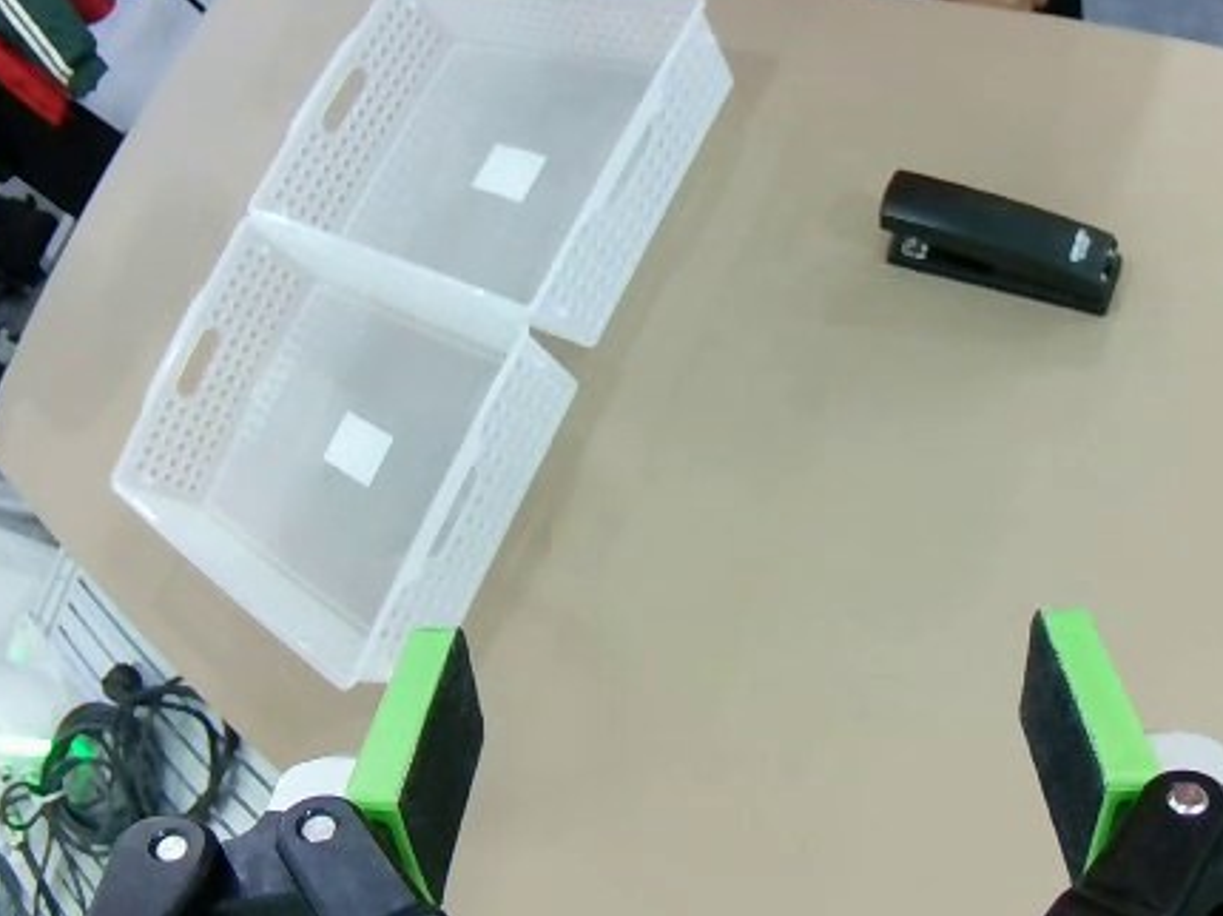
Ranking the stapler at (996,240) and the smaller at (675,75) by depth, the farther comes out as the smaller.
